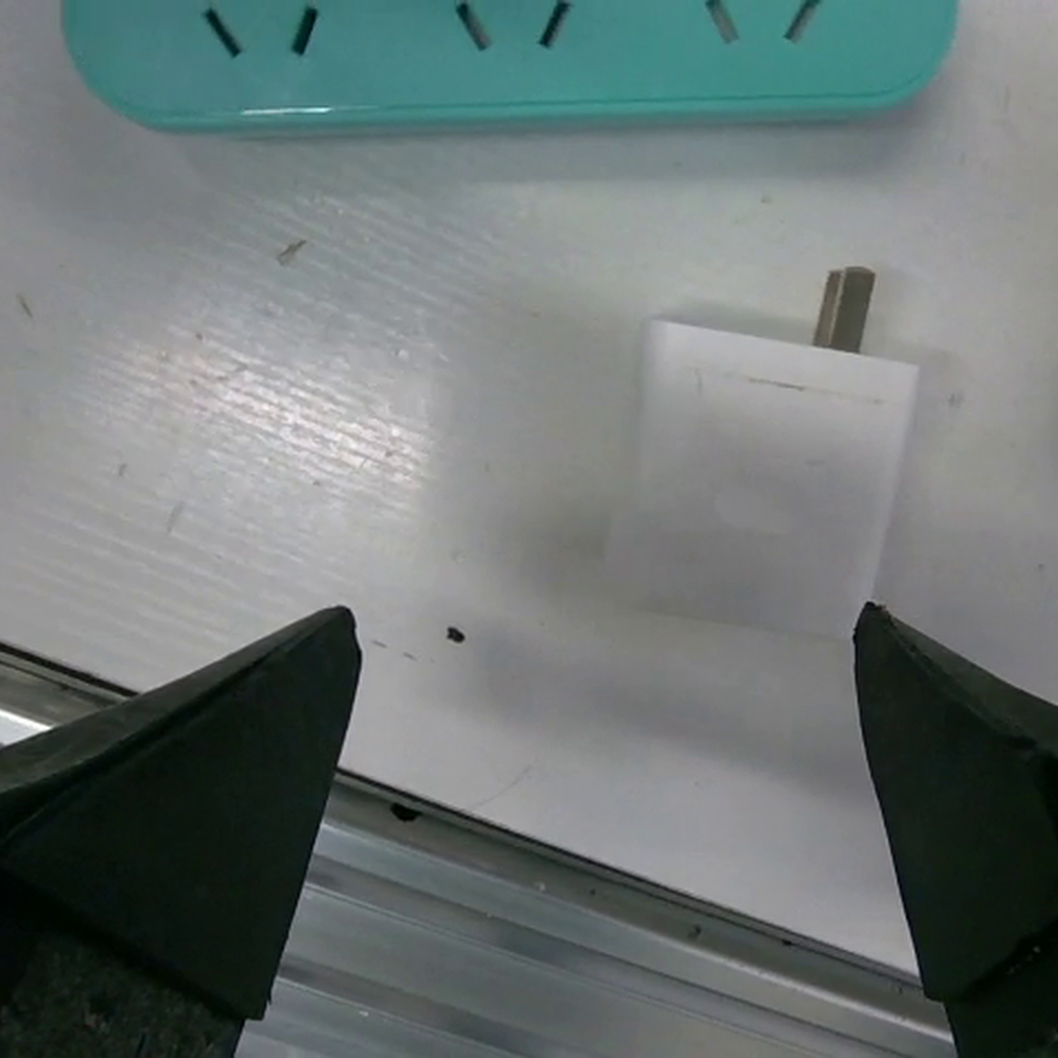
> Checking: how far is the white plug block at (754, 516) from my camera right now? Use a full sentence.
The white plug block at (754, 516) appears at a camera distance of 16.7 centimetres.
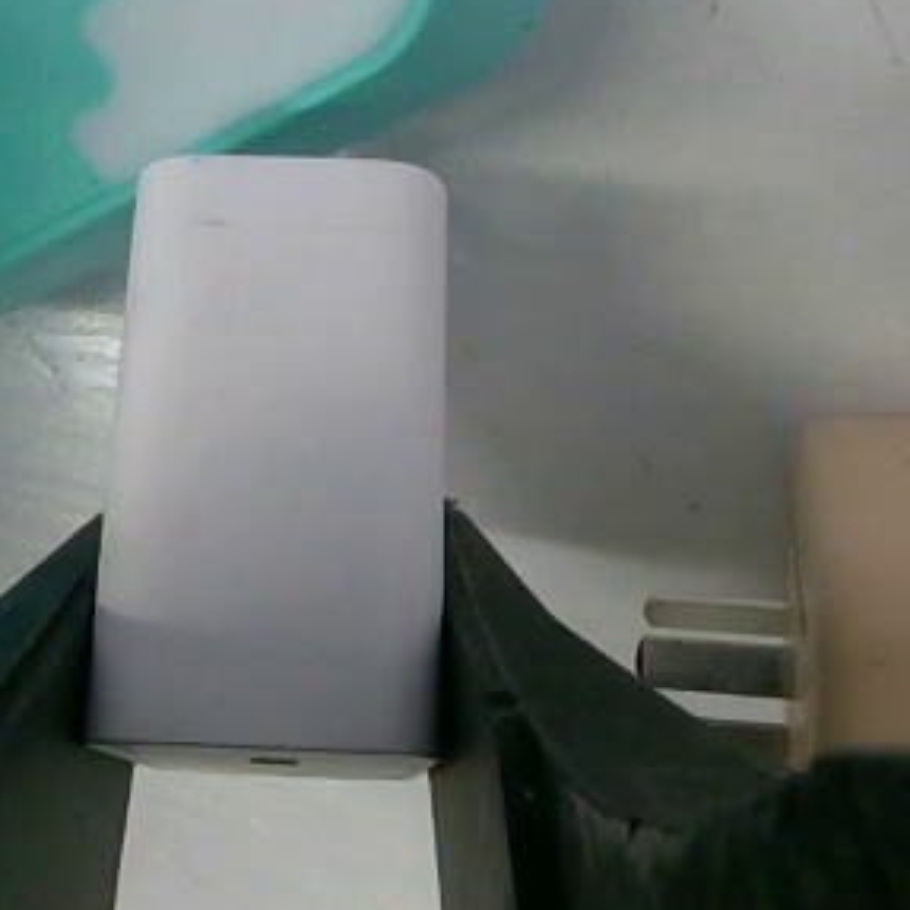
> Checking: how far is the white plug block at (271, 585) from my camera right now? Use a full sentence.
The white plug block at (271, 585) appears at a camera distance of 10.7 centimetres.
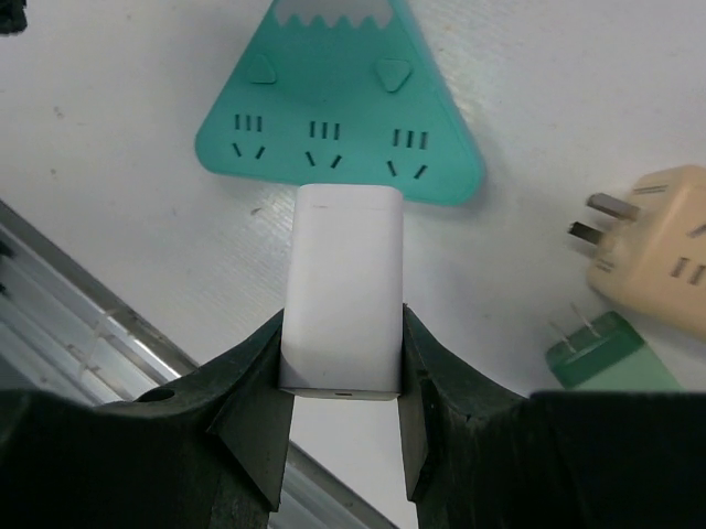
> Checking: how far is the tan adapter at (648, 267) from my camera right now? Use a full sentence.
The tan adapter at (648, 267) appears at a camera distance of 15.6 centimetres.
